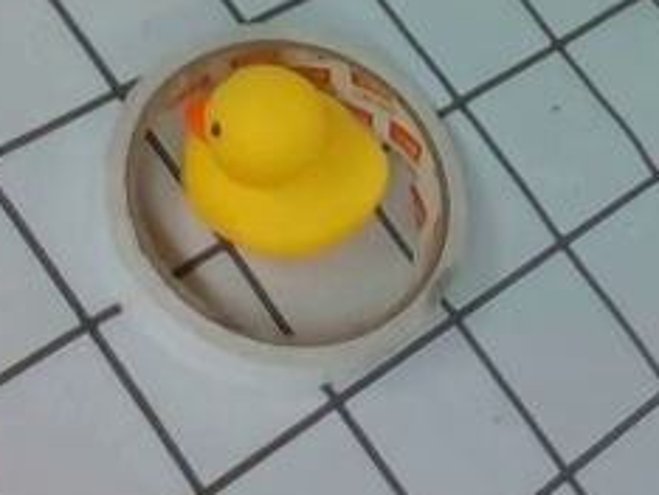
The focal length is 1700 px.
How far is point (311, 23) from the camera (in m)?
0.473
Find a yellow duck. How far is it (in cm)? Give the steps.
Pixel: (283, 172)
Endpoints: (207, 97), (348, 238)
Span in the image = √((348 - 207)² + (238 - 97)²) = 199 px
Actual span ≈ 5.1 cm
Depth = focal length · actual span / span in the image = 1700 · 5.1 / 199 = 43.6 cm
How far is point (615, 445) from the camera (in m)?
0.450
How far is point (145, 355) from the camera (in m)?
0.410
